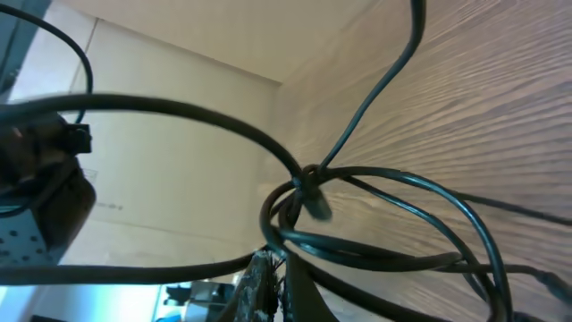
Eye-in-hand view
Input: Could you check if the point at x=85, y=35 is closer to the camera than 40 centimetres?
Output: no
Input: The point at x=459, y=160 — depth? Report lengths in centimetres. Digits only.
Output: 29.5
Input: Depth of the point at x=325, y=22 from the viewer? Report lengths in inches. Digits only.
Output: 25.8
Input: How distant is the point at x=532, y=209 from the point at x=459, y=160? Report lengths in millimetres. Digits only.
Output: 81
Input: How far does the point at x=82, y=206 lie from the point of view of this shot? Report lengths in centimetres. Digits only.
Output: 26.8
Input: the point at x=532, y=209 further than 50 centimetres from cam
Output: no
